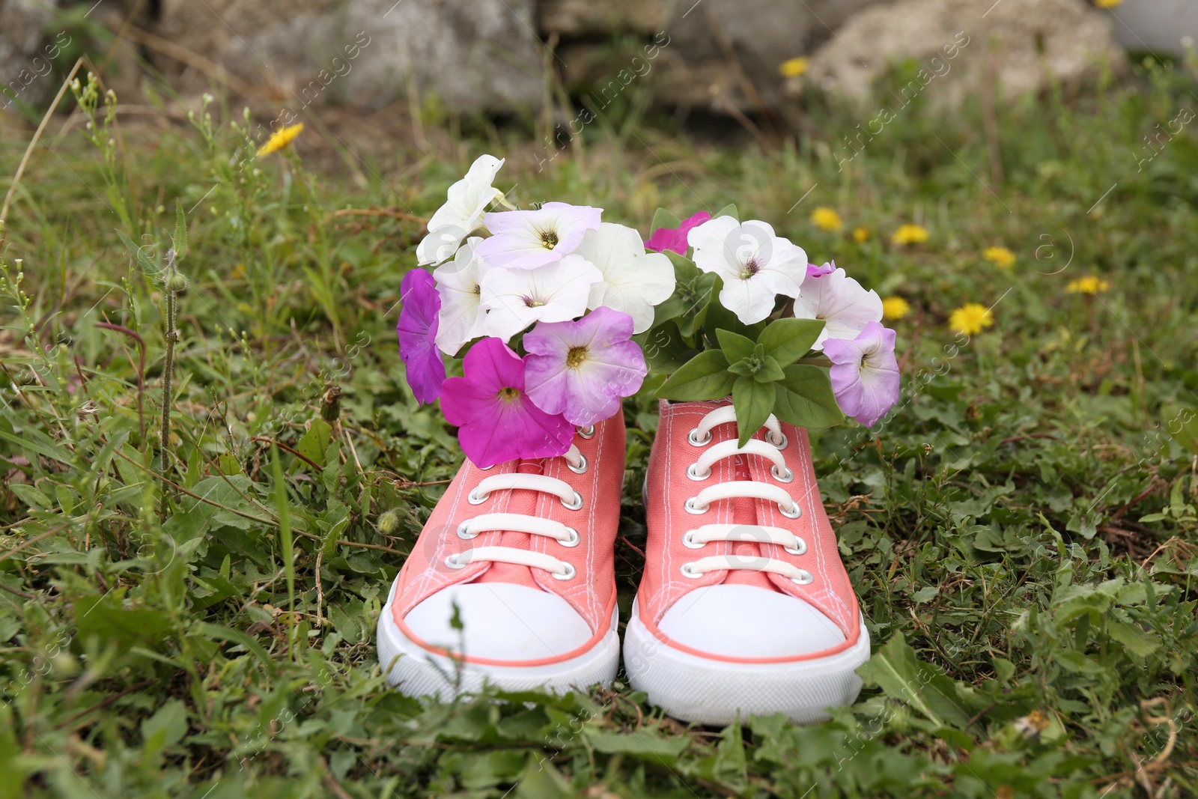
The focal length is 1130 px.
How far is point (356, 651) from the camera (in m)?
0.463
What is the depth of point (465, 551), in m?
0.459
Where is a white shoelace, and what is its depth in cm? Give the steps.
Position in the image: (742, 491)
Edge pixels: (725, 407), (756, 570)
Apparent size = sqrt((756 - 725)^2 + (570 - 407)^2) = 166 px
Actual size ≈ 7.0 cm
Depth = focal length * actual size / apparent size = 1130 * 7.0 / 166 = 47.7 cm
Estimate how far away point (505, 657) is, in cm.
41.5
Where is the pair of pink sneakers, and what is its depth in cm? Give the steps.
Position in the image: (692, 599)
Edge pixels: (393, 585), (846, 574)
Apparent size = sqrt((846 - 393)^2 + (585 - 574)^2) = 453 px
Actual size ≈ 18.1 cm
Depth = focal length * actual size / apparent size = 1130 * 18.1 / 453 = 45.2 cm
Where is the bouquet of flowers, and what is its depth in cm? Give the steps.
Position in the image: (627, 321)
Edge pixels: (404, 307), (892, 339)
Apparent size = sqrt((892 - 404)^2 + (339 - 307)^2) = 489 px
Actual size ≈ 20.8 cm
Depth = focal length * actual size / apparent size = 1130 * 20.8 / 489 = 48.1 cm
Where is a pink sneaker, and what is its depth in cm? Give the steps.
Position in the image: (740, 577)
Edge pixels: (710, 403), (764, 714)
Apparent size = sqrt((764 - 710)^2 + (714 - 403)^2) = 316 px
Actual size ≈ 12.7 cm
Depth = focal length * actual size / apparent size = 1130 * 12.7 / 316 = 45.4 cm
